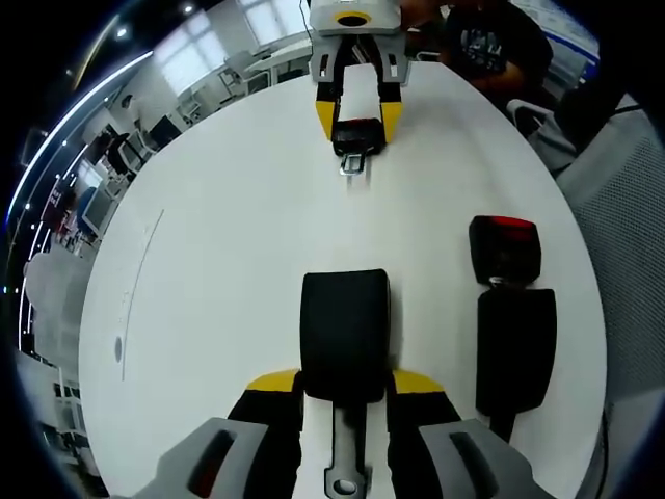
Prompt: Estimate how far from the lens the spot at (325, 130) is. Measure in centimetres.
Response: 19.8

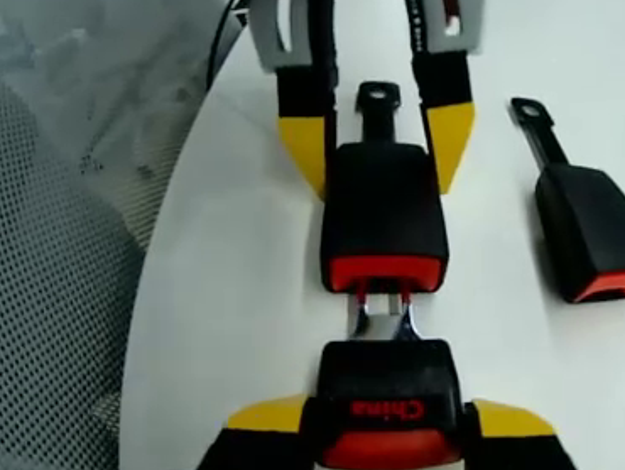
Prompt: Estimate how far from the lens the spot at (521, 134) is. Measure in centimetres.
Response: 19.3

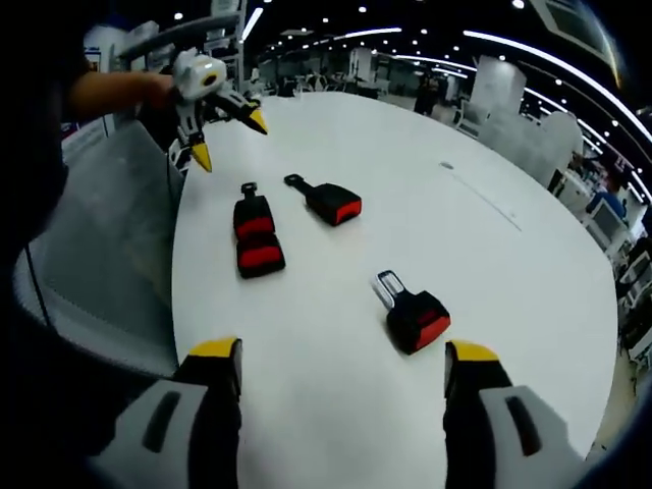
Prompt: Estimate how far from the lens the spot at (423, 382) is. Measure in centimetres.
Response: 15.2

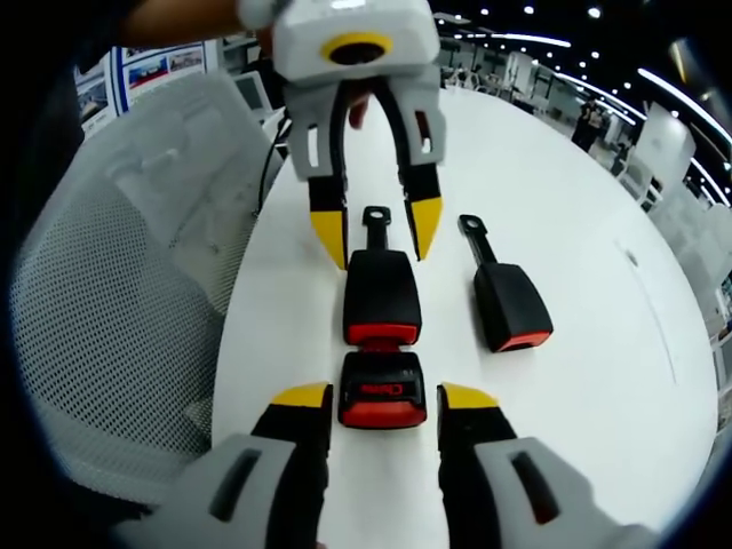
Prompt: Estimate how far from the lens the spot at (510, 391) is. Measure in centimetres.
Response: 14.3

